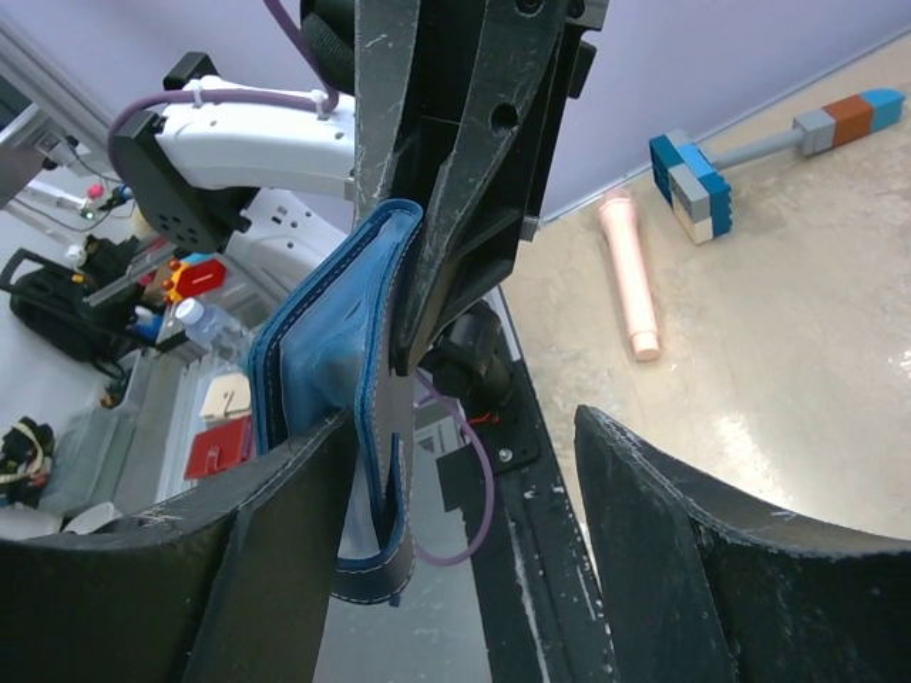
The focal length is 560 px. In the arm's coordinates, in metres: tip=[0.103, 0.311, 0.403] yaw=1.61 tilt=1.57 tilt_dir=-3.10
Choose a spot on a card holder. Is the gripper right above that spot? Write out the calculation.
Card holder: at (325, 353)
Going straight down, the gripper lands at: (461, 417)
Gap right in the image ≈ -0.012 m
Gap up in the image ≈ -0.005 m (measured in the arm's xy plane; from this camera angle, the point appears above the landing spot)
Image right, in the arm's axes = (cos(yaw), sin(yaw)) = (cos(1.61), sin(1.61)) = (-0.039, 0.999)
Image up, in the arm's axes = (-sin(yaw), cos(yaw)) = (-0.999, -0.039)
Move = gap right × image right + gap up × image up = -0.012 × (-0.039, 0.999) + (-0.005) × (-0.999, -0.039) = (0.005, -0.012) m
New position = tip + move = (0.103, 0.311) + (0.005, -0.012) = (0.108, 0.299) m
Length of the move = √(0.005² + (-0.012)²) = 0.013 m
Lined up (within 0.02 m)? 0.013 < 0.02, so yes
